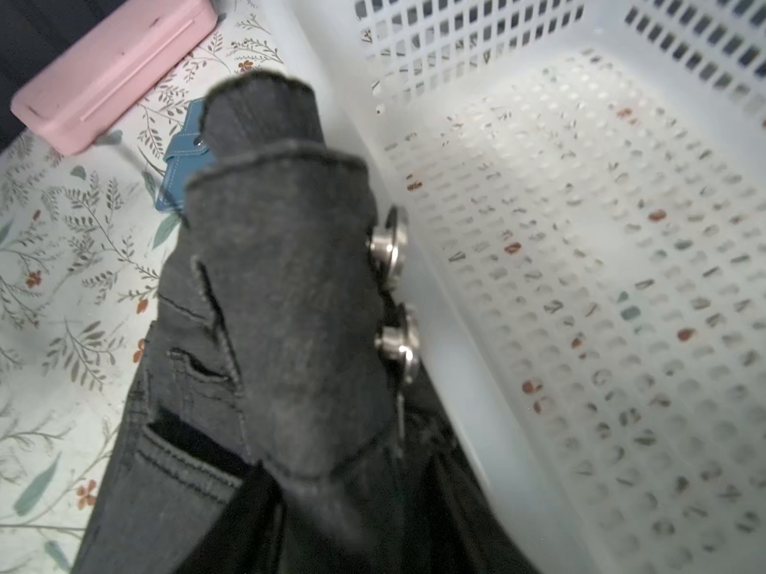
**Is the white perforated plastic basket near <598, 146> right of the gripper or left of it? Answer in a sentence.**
The white perforated plastic basket near <598, 146> is positioned to the gripper's right.

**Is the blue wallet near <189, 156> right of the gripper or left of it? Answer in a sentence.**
The blue wallet near <189, 156> is positioned to the gripper's left.

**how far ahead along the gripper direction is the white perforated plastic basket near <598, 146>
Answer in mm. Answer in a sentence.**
For the fingertips to be even with the white perforated plastic basket near <598, 146>, the arm must advance 164 millimetres.

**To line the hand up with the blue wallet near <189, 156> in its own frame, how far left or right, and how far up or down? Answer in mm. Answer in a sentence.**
Aligning the claw with the blue wallet near <189, 156> in the end effector's frame takes 136 millimetres left and 58 millimetres up.

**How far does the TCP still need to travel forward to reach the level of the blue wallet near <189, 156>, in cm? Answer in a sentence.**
Depth-wise, along the approach, the blue wallet near <189, 156> lies in front of the fingers by 20.0 centimetres.

